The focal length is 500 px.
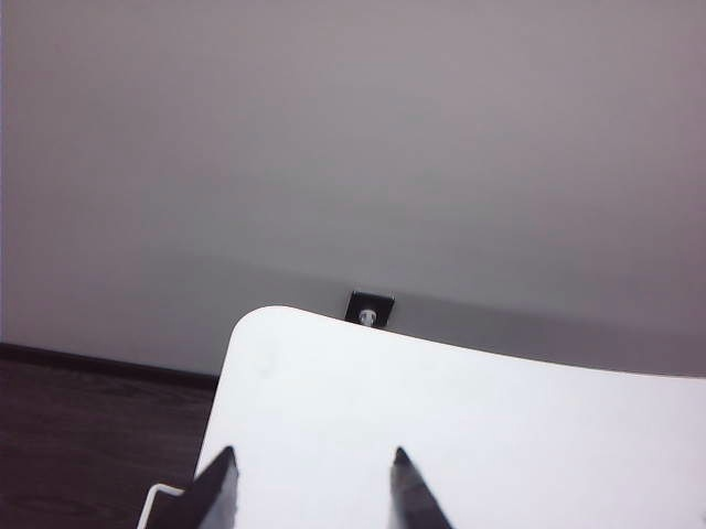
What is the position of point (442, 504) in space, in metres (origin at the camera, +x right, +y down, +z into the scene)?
(0.066, 0.196, 0.413)

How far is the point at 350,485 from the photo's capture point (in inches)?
16.05

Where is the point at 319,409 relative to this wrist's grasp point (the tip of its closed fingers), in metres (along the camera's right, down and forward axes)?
(-0.030, 0.092, 0.359)

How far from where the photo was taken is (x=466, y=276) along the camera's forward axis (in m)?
0.934

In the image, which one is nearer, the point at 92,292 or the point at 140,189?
the point at 140,189

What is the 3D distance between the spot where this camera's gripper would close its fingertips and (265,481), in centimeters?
33.4

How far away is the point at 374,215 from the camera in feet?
2.794

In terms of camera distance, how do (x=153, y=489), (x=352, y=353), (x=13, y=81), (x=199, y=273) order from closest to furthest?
(x=153, y=489) → (x=352, y=353) → (x=13, y=81) → (x=199, y=273)

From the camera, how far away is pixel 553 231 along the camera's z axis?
86.2 centimetres

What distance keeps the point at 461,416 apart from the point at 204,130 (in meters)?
0.555

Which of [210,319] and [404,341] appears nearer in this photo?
[404,341]

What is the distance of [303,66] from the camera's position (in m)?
0.687

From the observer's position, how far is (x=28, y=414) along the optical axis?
3.537ft

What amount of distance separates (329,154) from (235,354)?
40.1 centimetres

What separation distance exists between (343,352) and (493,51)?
0.451 metres

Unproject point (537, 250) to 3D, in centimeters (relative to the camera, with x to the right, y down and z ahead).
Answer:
(31.1, -2.7, 89.1)

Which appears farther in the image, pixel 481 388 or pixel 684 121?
pixel 684 121

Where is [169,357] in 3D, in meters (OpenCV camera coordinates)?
(-0.434, 0.207, 1.130)

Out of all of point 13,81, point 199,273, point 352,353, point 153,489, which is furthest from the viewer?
point 199,273

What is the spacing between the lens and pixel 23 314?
3.476 ft

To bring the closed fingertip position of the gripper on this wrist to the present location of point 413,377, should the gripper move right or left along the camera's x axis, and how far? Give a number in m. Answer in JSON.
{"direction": "right", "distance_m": 0.060}

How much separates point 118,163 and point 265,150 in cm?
23.8

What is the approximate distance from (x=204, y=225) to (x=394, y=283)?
361 mm

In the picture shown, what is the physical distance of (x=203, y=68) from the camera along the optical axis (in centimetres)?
69.3

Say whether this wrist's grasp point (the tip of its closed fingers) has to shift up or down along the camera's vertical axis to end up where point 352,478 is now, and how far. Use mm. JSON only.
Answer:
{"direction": "down", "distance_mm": 137}

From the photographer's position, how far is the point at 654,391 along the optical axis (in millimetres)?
557

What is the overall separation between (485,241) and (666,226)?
0.298m
